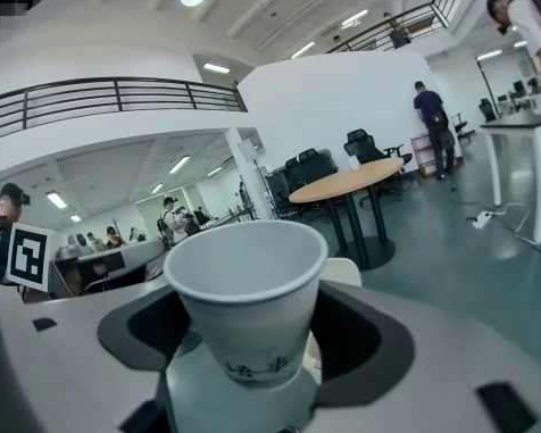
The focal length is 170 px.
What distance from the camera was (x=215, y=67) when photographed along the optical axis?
4.527 metres

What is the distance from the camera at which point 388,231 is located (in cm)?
164.5

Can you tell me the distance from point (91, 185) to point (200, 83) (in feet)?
11.925

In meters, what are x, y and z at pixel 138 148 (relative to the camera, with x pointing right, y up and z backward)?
(-2.546, 1.295, -2.563)

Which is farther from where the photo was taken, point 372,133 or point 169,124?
point 372,133

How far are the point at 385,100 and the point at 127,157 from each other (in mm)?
5052

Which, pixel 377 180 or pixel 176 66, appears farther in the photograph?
pixel 176 66

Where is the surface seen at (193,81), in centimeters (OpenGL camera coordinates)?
(-172.8, 316.5, -303.1)

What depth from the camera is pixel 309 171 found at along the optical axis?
9.352ft

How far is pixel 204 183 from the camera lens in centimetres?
720.0

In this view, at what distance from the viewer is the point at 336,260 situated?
1.938 feet

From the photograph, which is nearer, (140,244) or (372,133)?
(140,244)

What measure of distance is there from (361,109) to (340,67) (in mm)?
915

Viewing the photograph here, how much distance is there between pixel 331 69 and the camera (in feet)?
8.379

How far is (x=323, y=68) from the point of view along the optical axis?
2610 mm

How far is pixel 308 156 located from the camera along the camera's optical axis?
2.761 metres

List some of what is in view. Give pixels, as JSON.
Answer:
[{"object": "white paper cup", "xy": [246, 302]}]

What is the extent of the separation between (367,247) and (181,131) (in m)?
3.174
